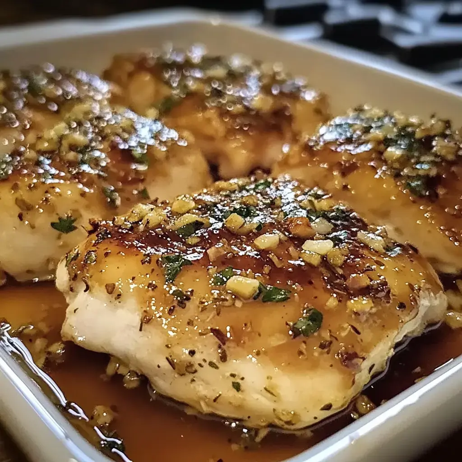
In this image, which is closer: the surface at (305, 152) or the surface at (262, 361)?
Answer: The surface at (262, 361)
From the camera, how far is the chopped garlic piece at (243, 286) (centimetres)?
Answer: 26.8 centimeters
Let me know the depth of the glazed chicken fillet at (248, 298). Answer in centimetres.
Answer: 26.8 centimeters
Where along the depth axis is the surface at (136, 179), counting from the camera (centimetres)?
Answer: 34.2 centimeters
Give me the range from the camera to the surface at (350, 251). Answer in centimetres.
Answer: 28.7 centimeters
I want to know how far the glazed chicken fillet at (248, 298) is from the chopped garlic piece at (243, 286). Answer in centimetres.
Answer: 0.4 centimeters
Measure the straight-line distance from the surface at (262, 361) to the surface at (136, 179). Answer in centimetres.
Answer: 10.6 centimeters
